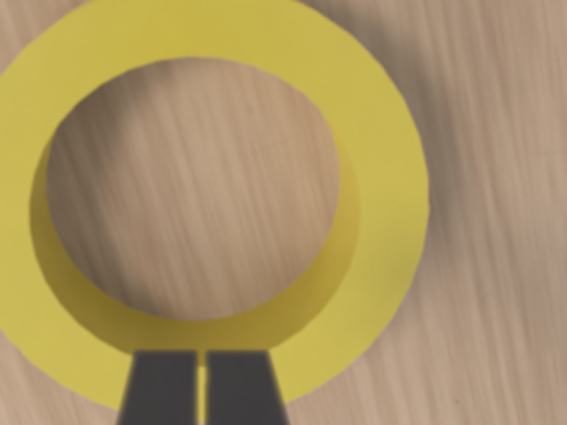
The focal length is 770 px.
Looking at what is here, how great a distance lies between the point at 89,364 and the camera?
184 millimetres

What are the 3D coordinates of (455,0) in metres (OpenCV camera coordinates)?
(0.041, -0.051, 0.189)

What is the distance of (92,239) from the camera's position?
0.650ft

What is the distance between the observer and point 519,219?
0.695ft

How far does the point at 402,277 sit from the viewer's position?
186 mm

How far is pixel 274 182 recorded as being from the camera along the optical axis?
199 millimetres

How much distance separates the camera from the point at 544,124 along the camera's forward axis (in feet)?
0.67

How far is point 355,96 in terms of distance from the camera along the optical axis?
6.66 inches

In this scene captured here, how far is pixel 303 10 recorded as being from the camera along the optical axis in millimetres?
161

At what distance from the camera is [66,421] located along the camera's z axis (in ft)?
0.71
